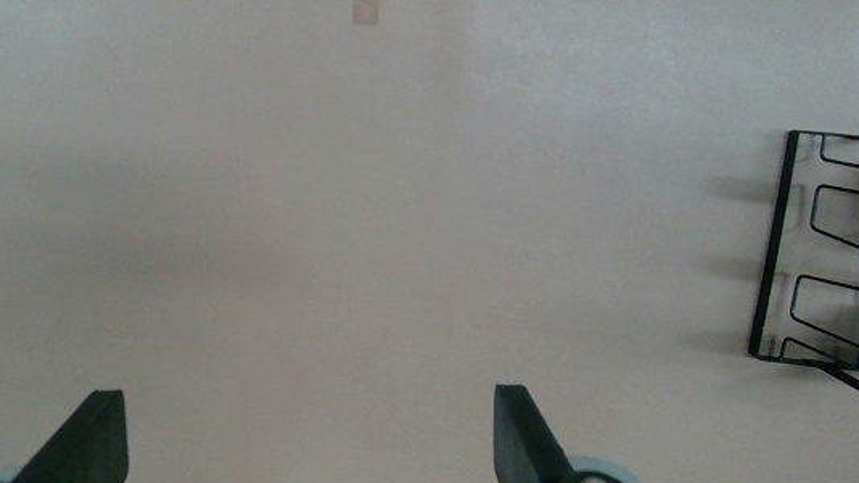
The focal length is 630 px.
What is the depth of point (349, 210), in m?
0.59
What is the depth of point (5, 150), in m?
0.58
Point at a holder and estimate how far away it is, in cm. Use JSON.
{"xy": [814, 255], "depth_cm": 59.9}
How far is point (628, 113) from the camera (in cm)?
58.4
